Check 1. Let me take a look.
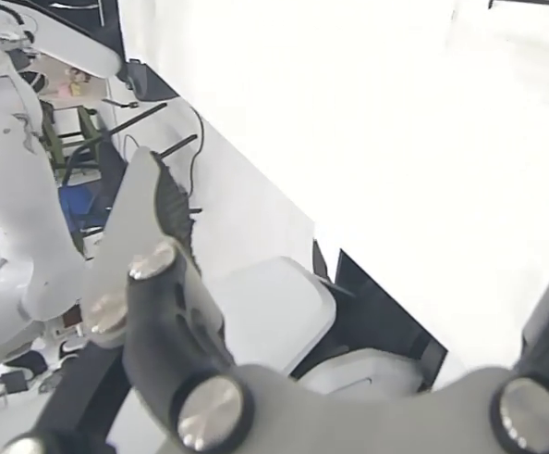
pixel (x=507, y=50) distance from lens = 0.17 m
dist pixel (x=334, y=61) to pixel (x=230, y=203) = 2.28 m
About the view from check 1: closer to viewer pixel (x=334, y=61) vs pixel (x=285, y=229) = pixel (x=334, y=61)
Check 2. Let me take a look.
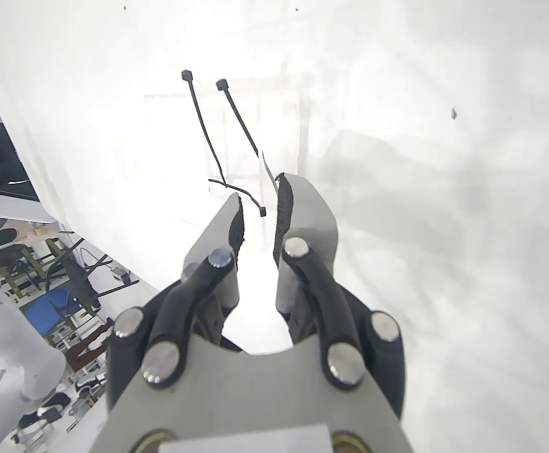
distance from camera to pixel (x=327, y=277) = 0.08 m
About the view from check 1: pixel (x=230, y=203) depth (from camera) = 2.55 m
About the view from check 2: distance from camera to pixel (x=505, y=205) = 0.11 m
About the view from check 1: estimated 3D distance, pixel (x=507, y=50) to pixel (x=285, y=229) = 1.91 m
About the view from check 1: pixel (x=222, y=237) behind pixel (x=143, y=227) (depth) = 2.73 m
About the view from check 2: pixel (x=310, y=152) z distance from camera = 0.15 m
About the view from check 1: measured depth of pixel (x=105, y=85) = 3.21 m
